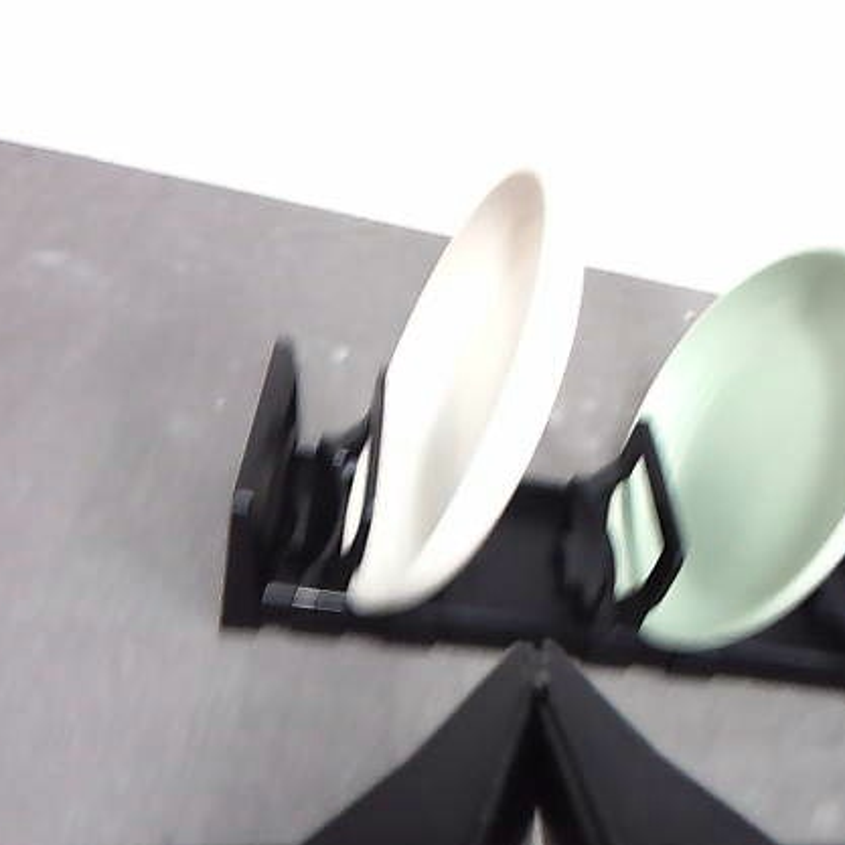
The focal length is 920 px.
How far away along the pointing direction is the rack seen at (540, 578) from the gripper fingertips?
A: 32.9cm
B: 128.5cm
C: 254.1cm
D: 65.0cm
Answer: A
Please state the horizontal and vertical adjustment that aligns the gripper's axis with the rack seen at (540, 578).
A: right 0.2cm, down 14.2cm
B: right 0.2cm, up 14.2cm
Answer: A
